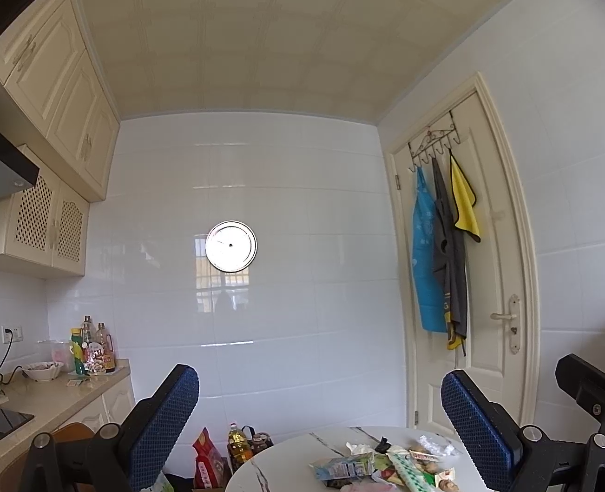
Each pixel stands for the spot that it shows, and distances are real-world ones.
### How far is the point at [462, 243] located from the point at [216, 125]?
approx. 164 cm

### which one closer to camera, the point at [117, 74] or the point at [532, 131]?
the point at [532, 131]

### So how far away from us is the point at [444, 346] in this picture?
approx. 146 cm

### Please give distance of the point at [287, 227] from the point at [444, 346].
approx. 115 cm

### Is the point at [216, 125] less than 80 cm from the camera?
no

